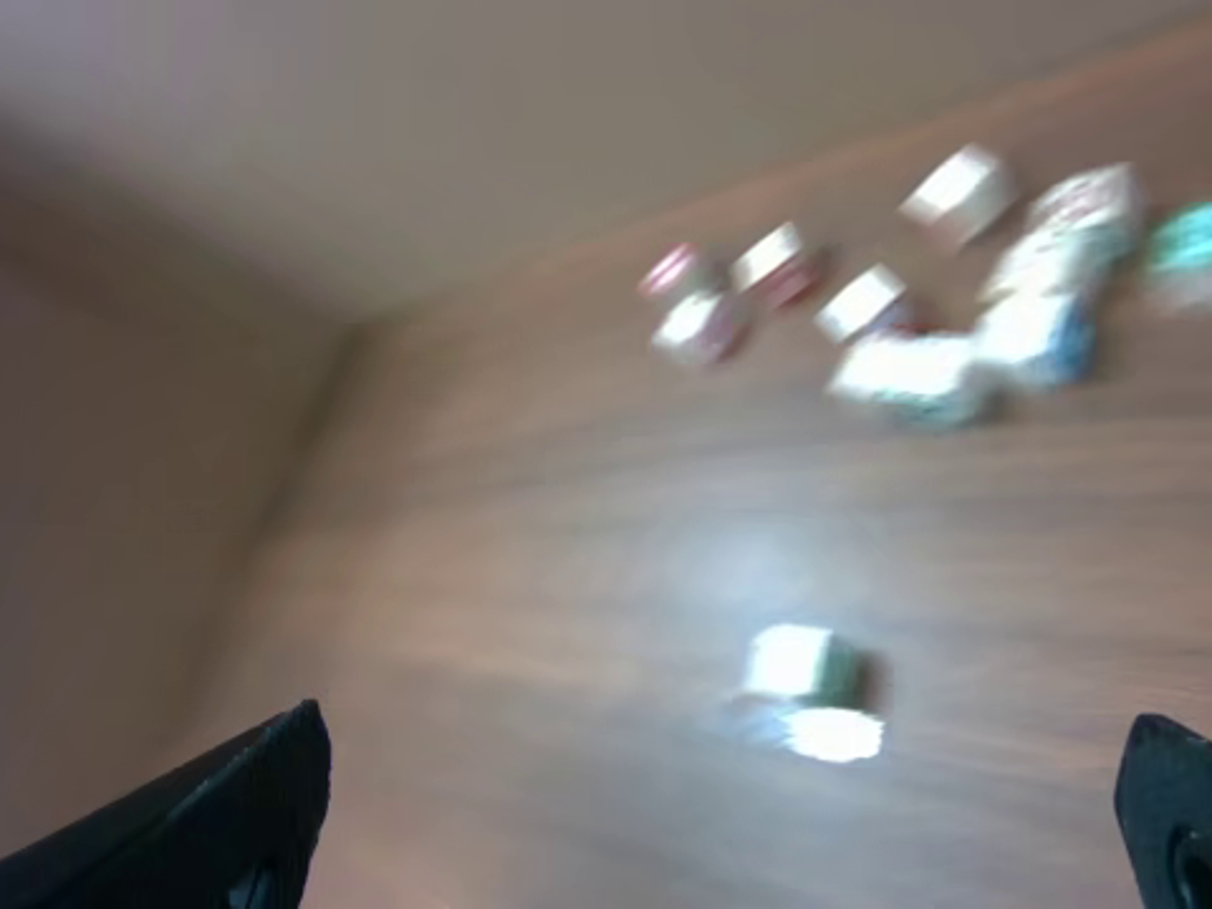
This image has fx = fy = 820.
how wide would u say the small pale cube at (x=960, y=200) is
2.1 in
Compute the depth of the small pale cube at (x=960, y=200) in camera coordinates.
16.8 in
